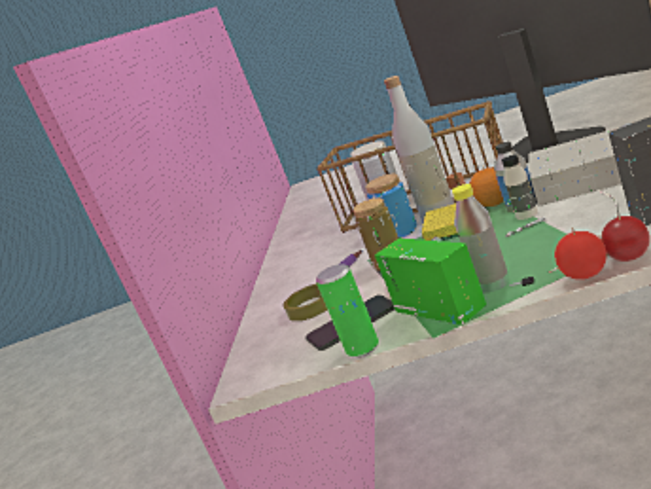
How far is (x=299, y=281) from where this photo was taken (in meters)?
1.510

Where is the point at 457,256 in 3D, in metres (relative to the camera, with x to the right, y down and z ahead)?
(0.190, 0.017, 1.080)

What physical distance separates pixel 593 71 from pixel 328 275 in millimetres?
804

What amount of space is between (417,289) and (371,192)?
39.7 cm

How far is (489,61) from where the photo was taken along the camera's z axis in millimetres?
1681

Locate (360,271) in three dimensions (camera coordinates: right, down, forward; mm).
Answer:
(68, 51, 1435)

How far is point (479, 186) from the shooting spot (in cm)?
144.9

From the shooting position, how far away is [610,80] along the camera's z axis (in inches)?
80.01

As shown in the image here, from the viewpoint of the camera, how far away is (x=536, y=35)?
156.7 centimetres

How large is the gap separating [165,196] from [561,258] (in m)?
0.654

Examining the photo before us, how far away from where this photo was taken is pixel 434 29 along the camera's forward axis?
5.712 ft

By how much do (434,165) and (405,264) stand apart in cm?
41.8

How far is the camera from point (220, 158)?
1.672m

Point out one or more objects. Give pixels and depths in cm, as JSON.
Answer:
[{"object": "sponge", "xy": [439, 224], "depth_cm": 142.1}, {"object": "monitor", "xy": [528, 4], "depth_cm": 154.5}]

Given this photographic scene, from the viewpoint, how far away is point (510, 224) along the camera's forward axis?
4.490ft
